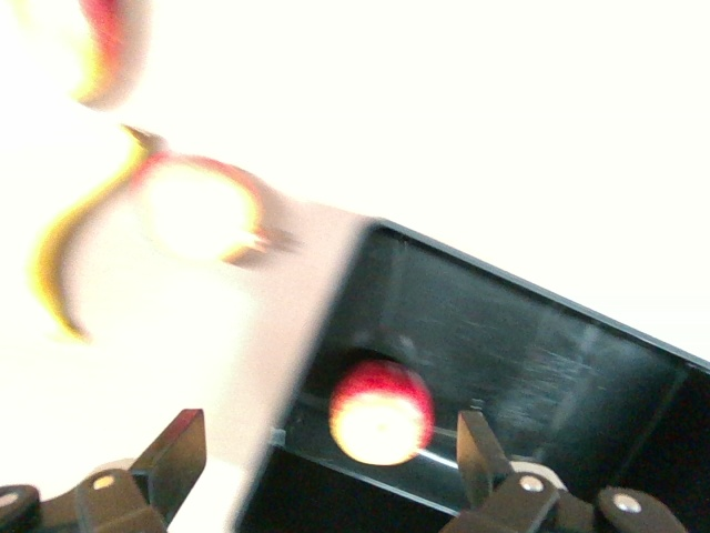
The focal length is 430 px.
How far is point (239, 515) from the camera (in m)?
0.288
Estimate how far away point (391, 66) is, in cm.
31.5
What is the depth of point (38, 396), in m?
0.383
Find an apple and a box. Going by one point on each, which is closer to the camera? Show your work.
Apple: pixel (381, 412), depth ~ 30.6 cm
Box: pixel (533, 345), depth ~ 35.9 cm
Comparison: 30.6 < 35.9
Answer: apple
